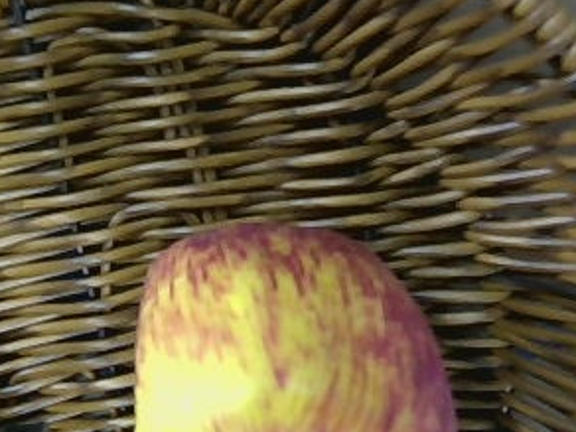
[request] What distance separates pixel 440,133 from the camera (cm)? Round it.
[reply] roughly 21 cm
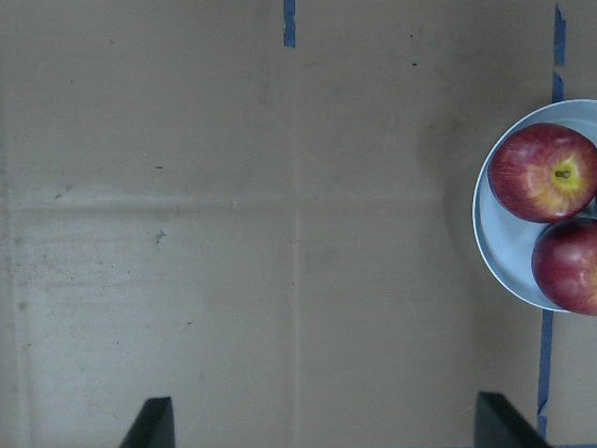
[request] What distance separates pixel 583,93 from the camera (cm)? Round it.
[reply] roughly 44 cm
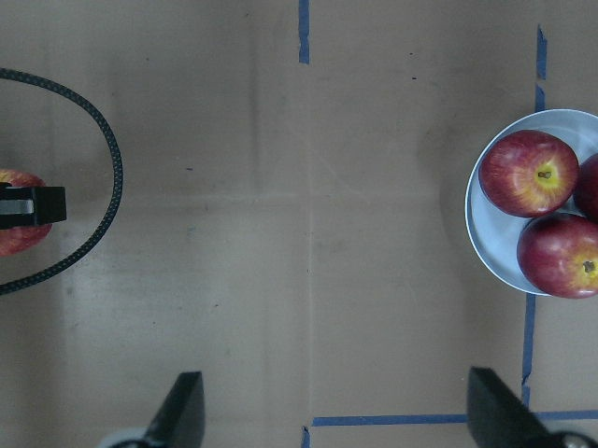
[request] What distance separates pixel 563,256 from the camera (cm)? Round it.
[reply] roughly 38 cm
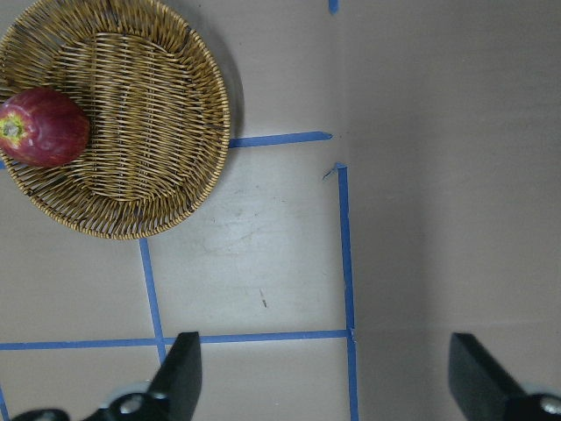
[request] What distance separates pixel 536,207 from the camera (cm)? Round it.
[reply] roughly 44 cm
